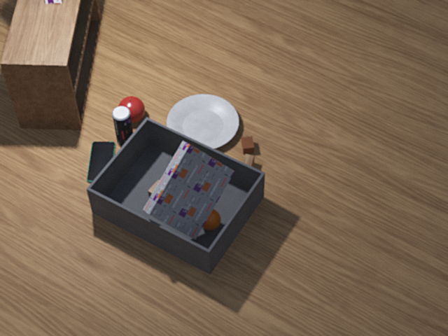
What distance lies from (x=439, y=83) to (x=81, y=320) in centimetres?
135.1

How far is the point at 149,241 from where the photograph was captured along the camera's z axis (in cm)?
243.4

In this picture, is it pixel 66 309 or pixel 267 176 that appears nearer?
pixel 66 309

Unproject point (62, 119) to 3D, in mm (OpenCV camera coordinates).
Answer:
(-492, -148, 2647)

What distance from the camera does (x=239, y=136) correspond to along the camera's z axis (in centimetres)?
266.5

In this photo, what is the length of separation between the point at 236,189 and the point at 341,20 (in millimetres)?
789

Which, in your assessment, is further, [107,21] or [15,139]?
[107,21]

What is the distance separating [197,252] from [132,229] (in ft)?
0.734

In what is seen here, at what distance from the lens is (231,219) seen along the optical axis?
2343mm

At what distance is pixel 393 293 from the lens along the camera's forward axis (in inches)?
92.09

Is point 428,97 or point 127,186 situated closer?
point 127,186

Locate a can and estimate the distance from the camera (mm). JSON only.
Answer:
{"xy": [122, 124], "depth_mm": 2555}

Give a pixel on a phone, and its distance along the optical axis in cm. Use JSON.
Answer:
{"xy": [99, 157], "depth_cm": 261.2}

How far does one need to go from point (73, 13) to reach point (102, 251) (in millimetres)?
715

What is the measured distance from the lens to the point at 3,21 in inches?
117.06

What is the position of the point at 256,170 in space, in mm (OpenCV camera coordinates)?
(91, 7, 2439)

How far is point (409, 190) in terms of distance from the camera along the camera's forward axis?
2539mm

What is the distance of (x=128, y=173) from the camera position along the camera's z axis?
101.64 inches

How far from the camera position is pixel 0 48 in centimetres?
289.7
